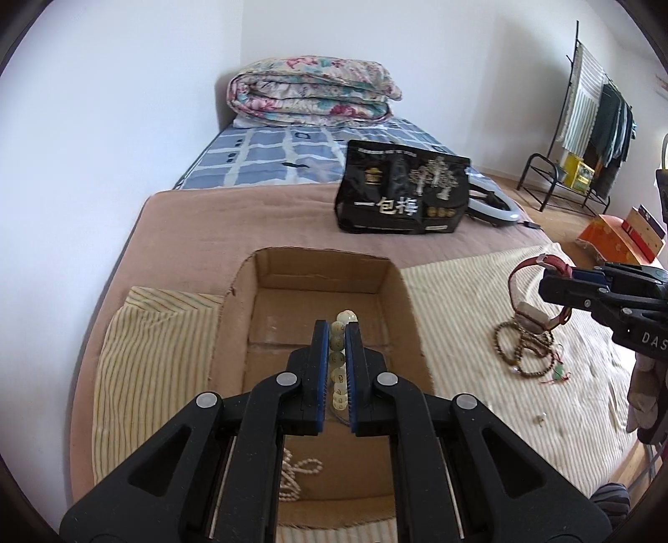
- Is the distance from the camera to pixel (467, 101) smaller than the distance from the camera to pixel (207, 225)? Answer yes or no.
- No.
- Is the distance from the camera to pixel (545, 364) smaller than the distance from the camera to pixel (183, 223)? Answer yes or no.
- Yes.
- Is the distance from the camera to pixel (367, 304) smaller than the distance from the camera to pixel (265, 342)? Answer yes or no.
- No.
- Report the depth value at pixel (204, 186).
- 0.532 meters.
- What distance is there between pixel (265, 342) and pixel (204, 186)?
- 0.449 meters.
